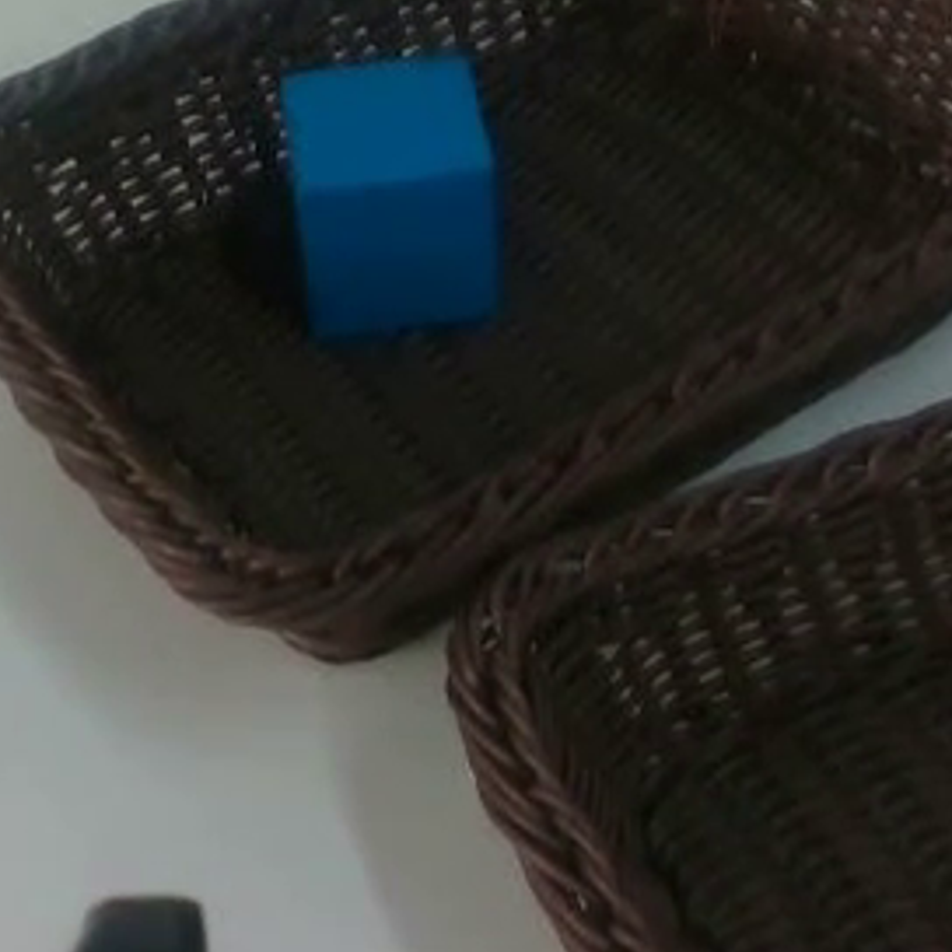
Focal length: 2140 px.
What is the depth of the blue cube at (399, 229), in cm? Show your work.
True size ≈ 7.0 cm
Endpoints: (378, 60), (412, 330)
Size in pixels = √((412 - 378)² + (330 - 60)²) = 272 px
Distance = focal length × true size / size in pixels = 2140 × 7.0 / 272 = 55.1 cm
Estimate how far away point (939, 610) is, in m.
0.49
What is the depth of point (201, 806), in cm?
49.3
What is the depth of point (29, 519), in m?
0.55
